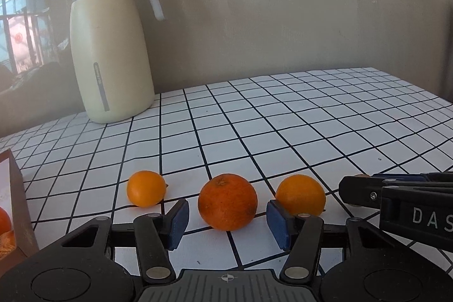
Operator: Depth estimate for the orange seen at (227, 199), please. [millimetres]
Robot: around 151 millimetres
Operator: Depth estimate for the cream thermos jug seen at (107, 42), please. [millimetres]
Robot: around 295 millimetres
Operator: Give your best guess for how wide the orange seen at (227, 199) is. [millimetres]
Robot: around 41 millimetres
